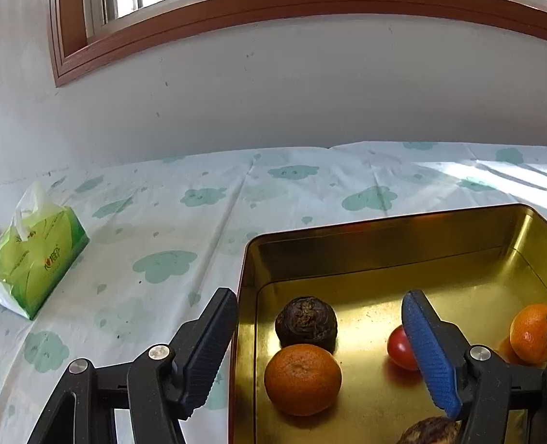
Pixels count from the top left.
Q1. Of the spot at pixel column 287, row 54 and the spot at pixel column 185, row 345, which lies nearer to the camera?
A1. The spot at pixel column 185, row 345

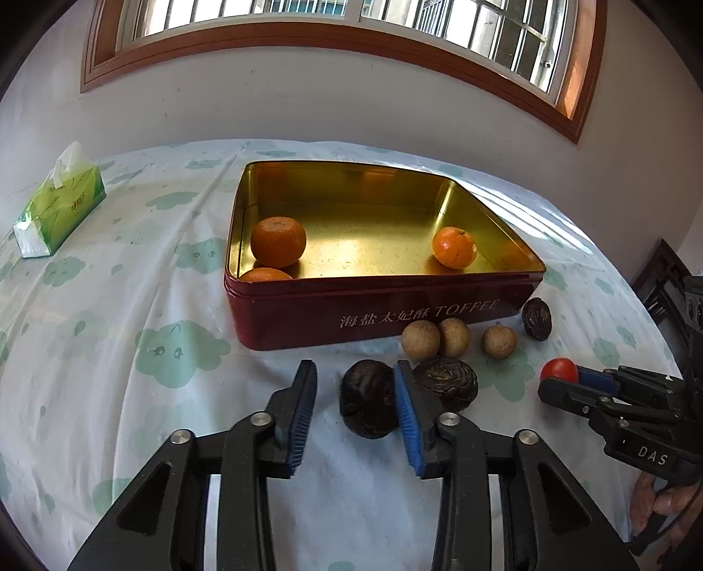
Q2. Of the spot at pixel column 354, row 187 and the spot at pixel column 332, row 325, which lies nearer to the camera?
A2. The spot at pixel column 332, row 325

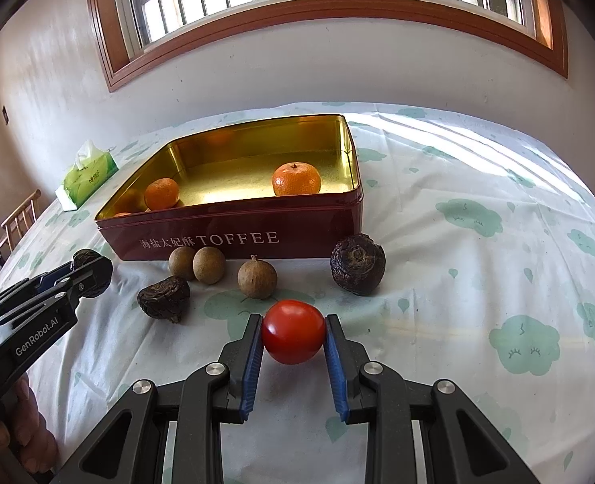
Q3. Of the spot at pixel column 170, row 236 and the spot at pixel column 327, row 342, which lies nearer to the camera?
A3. The spot at pixel column 327, row 342

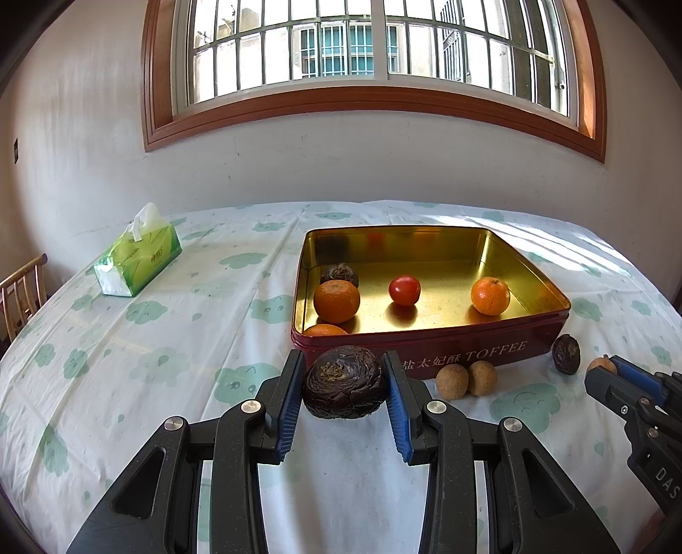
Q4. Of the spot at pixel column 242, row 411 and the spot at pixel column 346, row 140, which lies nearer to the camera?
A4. The spot at pixel column 242, row 411

